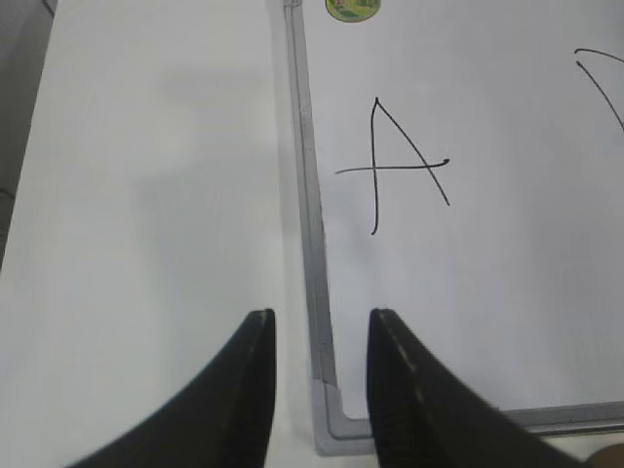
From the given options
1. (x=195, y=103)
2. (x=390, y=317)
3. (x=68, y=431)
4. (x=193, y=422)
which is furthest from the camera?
(x=195, y=103)

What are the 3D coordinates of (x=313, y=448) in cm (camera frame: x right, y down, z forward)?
(0.1, 17.9, 37.5)

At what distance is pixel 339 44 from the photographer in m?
0.532

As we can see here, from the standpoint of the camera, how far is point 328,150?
1.572ft

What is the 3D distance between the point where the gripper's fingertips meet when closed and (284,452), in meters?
0.295

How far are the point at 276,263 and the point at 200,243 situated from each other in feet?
0.245

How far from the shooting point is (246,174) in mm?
474

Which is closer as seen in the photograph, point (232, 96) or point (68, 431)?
point (68, 431)

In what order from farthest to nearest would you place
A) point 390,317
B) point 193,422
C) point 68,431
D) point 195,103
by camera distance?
point 195,103, point 68,431, point 390,317, point 193,422

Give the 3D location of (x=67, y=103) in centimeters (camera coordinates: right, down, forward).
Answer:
(-26.1, -12.2, 51.7)

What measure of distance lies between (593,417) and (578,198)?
189mm

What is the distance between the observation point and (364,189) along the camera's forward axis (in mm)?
460

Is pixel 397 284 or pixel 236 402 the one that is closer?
pixel 236 402

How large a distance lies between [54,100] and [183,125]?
14.8cm

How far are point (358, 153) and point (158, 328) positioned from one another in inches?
9.71

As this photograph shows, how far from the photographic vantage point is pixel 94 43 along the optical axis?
549 millimetres

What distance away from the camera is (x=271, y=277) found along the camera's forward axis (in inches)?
16.94

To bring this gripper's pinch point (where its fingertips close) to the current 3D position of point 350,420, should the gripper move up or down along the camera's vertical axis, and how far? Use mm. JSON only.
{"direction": "down", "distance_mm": 125}

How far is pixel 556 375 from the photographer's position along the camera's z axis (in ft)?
1.267

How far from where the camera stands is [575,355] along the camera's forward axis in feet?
1.284

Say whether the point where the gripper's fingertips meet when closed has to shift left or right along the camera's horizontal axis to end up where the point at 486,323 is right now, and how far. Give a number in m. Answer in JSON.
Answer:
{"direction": "right", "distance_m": 0.143}

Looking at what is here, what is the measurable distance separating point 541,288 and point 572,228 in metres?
0.066

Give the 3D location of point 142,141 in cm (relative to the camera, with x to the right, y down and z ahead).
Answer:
(-17.3, -7.8, 49.4)

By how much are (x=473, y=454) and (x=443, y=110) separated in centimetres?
46.4

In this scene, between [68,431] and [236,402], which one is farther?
[68,431]

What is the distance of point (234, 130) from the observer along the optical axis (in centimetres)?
49.4

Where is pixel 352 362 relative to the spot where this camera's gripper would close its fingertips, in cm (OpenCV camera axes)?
(3.1, 8.4, 27.8)
